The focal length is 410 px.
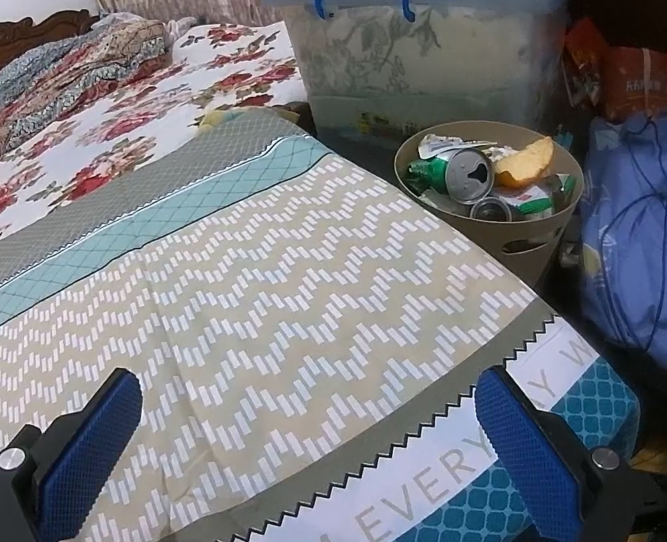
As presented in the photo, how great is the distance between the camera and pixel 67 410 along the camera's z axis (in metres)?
0.24

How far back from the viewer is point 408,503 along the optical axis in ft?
0.61

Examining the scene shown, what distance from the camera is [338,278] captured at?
0.31 metres

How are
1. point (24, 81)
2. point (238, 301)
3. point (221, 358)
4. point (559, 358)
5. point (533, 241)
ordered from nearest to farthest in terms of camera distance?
point (559, 358), point (221, 358), point (238, 301), point (533, 241), point (24, 81)

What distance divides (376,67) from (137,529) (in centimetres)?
62.2

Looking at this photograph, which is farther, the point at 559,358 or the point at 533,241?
the point at 533,241

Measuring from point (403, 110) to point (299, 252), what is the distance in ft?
1.22

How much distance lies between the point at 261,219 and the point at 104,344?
184 millimetres

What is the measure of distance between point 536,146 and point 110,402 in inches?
18.56

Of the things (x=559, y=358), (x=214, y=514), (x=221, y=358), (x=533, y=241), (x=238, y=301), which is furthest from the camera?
(x=533, y=241)

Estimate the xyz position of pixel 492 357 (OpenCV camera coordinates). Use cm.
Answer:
(10.1, 5.5, 24.3)

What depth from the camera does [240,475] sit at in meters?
0.21

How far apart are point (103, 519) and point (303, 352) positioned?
172 mm

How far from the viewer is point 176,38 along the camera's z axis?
140.2 centimetres

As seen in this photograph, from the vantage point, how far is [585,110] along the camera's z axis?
93.4 centimetres

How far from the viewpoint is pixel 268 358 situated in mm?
264

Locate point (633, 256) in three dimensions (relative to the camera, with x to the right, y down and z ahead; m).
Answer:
(0.455, -0.019, 0.496)

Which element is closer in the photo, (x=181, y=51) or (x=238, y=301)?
(x=238, y=301)

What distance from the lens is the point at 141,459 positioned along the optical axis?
0.704ft

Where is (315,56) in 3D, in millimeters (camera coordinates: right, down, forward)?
(-26, -360, 621)

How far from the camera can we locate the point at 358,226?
355 millimetres

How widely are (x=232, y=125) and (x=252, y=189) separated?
0.20m

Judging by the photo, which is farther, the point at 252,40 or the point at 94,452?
the point at 252,40
